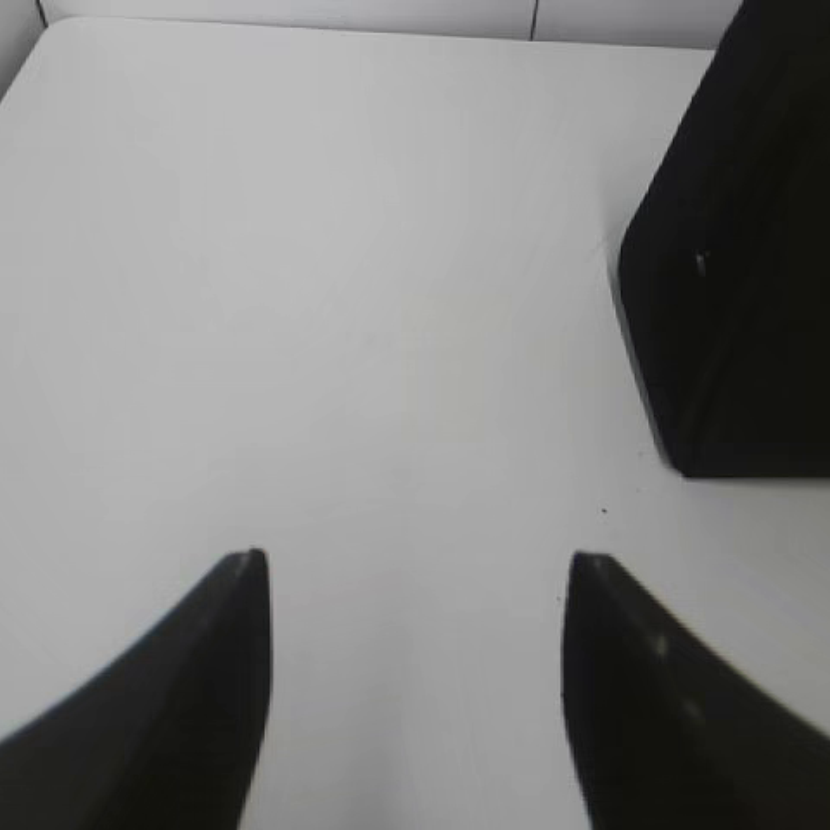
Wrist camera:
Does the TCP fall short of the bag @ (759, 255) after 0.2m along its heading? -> Yep
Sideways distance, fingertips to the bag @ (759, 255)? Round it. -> Right 0.14m
